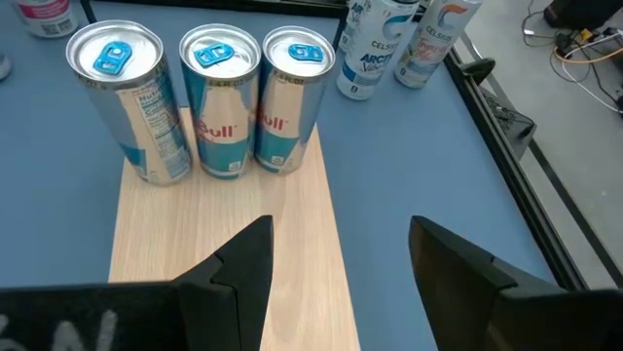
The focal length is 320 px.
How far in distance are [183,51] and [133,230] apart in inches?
6.28

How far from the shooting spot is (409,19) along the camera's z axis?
357 millimetres

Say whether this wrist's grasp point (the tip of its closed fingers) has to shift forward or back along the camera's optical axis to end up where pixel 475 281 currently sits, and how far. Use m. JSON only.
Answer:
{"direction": "back", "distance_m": 0.040}

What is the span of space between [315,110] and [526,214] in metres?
0.342

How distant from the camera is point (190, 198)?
0.961 ft

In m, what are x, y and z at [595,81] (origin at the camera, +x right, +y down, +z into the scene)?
(1.956, -0.671, 2.202)

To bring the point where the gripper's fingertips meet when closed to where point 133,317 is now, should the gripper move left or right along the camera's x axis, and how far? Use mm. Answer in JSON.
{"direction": "left", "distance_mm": 32}

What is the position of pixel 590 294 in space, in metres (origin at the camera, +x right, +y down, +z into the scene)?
(0.039, 0.017, 0.045)

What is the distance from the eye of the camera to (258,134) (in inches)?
11.02

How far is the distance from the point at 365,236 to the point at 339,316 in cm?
10.7

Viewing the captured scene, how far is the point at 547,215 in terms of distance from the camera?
41.2 cm

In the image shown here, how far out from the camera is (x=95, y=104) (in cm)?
20.0

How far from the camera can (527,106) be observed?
6.269ft

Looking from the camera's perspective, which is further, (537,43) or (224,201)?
(537,43)

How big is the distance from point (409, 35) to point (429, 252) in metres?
0.565

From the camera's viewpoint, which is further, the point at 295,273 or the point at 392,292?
the point at 392,292

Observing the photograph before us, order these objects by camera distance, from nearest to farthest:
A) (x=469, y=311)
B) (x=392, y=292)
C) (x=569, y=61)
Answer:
(x=469, y=311), (x=392, y=292), (x=569, y=61)

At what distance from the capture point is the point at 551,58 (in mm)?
2240

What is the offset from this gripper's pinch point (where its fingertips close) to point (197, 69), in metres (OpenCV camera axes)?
(-0.085, -0.086, 0.089)

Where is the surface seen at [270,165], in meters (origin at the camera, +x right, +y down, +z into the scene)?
(-0.045, -0.012, 0.311)

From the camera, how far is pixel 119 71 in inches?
7.18

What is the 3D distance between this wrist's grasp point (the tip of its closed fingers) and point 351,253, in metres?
0.245

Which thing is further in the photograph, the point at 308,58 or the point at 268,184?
the point at 268,184

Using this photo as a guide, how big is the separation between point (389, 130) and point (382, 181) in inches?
3.45

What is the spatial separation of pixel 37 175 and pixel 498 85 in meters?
2.245

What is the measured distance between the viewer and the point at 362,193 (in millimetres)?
384

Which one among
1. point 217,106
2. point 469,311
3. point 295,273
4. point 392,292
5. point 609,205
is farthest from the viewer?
point 609,205
